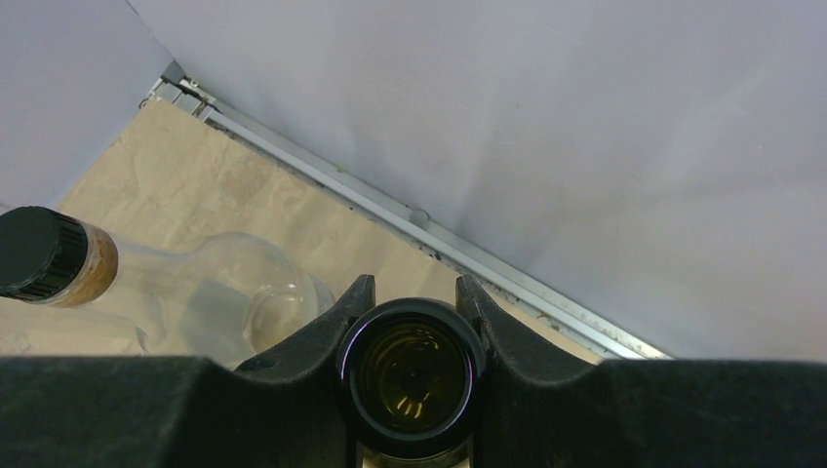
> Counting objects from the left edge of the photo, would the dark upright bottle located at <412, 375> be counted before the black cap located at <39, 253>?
No.
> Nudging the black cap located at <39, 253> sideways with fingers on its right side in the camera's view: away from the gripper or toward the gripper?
Away from the gripper.
